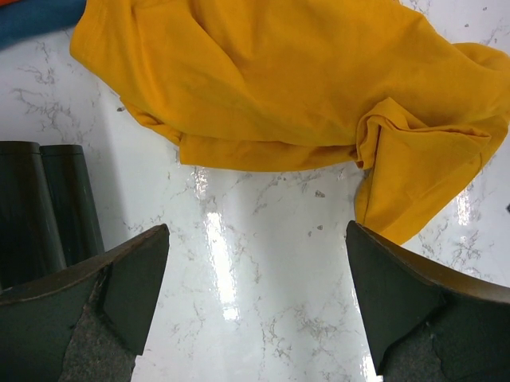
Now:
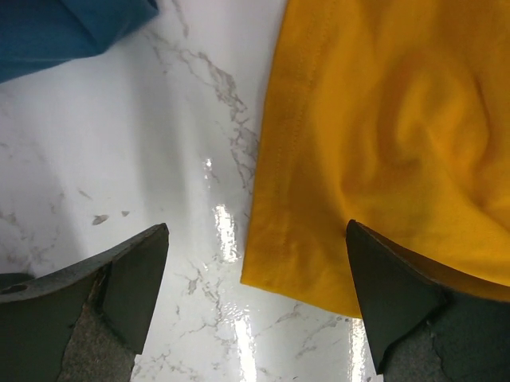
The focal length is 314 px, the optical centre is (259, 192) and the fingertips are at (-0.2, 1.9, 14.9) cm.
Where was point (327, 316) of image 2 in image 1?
[270, 176]
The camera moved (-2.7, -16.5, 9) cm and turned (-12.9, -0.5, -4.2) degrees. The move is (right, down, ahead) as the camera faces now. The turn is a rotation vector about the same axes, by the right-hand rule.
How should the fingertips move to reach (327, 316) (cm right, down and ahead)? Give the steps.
Match in image 1: (270, 176)
Lens distortion: small
With the camera's turn undone = (270, 176) rotated by (12.9, 0.5, 4.2) degrees = (277, 104)
Disparity in y = 104 - 316 = -212 px
Pixels from centre = 104 - 192 = -88 px
Depth = (focal length × move down - pixels from centre × move ahead) / disparity = (314 × (-16.5) - (-88) × 9) / (-212) = (-5181 - (-792)) / (-212) = -4389 / (-212) = 20.7 cm
Right of the camera = (x - centre x) × depth / focal length = (327 - 259) × 20.7 / 314 = 4.5 cm
Down from the camera = (y - centre y) × depth / focal length = (316 - 192) × 20.7 / 314 = 8.2 cm
From the fingertips = (right, down, depth) - fingertips = (4.5, 8.2, 20.7) - (-0.2, 1.9, 14.9) = (4.7, 6.3, 5.8) cm
Between the fingers? no
